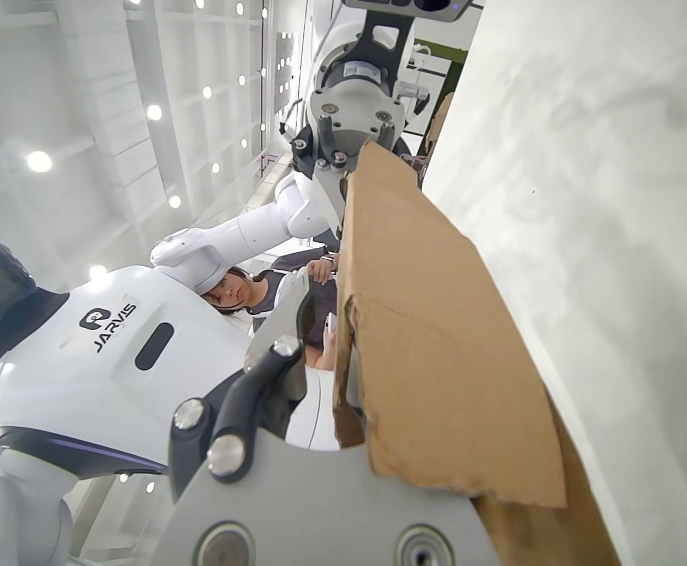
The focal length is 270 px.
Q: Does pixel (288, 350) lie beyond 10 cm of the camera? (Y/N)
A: N
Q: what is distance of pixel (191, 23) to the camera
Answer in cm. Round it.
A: Roughly 400 cm.
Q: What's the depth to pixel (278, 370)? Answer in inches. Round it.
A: Depth: 3 in.
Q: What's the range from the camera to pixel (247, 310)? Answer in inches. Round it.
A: Roughly 40 in.
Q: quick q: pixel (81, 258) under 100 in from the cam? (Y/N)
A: N
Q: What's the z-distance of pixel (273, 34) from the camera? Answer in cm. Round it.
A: The depth is 562 cm.
